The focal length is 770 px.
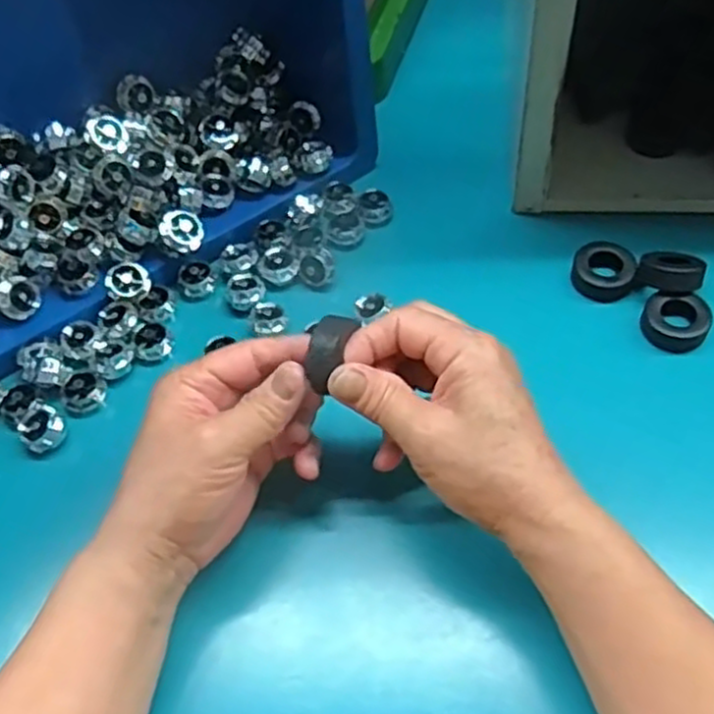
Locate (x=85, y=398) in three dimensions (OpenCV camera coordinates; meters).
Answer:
(-0.157, 0.024, 0.447)

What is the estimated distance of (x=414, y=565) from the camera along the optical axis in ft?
1.25

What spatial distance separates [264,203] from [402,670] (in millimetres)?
311

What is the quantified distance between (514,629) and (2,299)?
1.130ft

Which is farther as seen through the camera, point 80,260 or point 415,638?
point 80,260

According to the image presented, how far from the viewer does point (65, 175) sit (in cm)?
47.7

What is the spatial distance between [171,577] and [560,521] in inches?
6.72

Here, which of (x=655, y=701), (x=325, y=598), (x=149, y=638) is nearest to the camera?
(x=655, y=701)

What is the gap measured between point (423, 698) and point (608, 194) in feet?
1.15

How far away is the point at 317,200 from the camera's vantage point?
0.52 metres

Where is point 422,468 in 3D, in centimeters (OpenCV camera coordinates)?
(2.8, 4.8, 32.9)

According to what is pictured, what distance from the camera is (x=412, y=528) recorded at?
39.2 cm

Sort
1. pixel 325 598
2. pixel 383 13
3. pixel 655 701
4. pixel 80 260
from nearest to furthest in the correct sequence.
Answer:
pixel 655 701 < pixel 325 598 < pixel 80 260 < pixel 383 13

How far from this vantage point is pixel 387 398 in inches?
13.44

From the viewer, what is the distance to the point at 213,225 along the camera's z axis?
50.5 centimetres

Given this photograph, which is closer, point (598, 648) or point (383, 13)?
point (598, 648)

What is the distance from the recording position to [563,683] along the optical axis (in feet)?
1.11

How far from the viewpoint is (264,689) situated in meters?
0.35

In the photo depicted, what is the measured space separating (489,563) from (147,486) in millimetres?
168

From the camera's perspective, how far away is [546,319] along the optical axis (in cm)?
48.5

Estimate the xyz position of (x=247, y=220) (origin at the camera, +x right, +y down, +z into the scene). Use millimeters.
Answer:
(-73, -91, 513)

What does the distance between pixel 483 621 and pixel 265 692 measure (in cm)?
10.7

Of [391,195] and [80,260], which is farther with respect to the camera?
[391,195]
